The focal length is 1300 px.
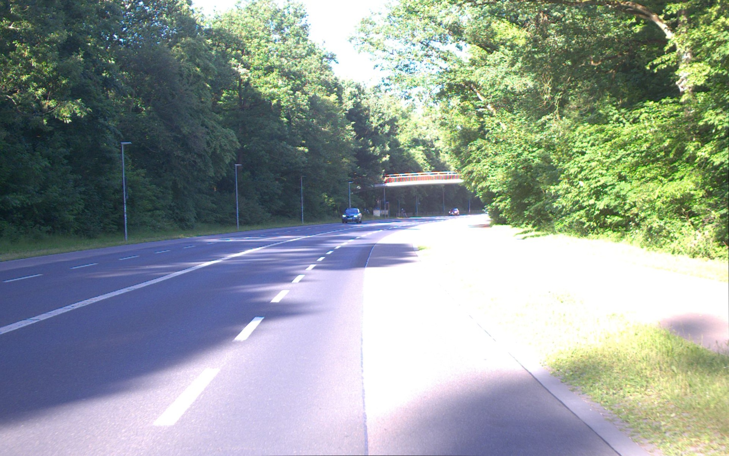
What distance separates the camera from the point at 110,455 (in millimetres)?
8242

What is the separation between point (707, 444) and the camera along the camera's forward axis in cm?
850

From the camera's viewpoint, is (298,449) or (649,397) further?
(649,397)

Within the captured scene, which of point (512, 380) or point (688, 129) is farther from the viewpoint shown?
point (688, 129)

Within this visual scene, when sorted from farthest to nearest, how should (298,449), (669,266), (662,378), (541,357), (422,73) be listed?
(422,73), (669,266), (541,357), (662,378), (298,449)

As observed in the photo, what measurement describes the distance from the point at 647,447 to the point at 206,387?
413cm

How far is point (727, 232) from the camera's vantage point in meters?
33.1

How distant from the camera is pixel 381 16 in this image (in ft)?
258

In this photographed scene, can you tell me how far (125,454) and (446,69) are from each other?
72.1 meters

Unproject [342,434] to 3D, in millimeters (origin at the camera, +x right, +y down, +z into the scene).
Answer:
(-136, 1426, 8864)

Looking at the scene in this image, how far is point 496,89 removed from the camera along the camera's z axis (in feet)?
251

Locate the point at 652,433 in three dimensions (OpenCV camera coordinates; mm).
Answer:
(2021, 1450, 9051)

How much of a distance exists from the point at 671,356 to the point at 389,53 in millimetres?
63102

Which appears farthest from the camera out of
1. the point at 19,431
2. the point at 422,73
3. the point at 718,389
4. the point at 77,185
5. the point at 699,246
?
the point at 422,73

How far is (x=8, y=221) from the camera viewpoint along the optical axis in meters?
59.1

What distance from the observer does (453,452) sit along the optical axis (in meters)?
8.31

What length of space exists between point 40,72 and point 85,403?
4483 centimetres

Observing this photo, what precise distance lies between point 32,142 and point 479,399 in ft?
179

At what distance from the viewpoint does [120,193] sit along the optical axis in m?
72.9

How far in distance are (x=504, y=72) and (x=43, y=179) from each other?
80.3 ft

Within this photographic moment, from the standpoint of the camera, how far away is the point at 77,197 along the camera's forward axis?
211 feet

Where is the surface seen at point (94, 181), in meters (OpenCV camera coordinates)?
(-14.48, -2.28, 70.50)

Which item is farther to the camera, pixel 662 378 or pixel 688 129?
pixel 688 129
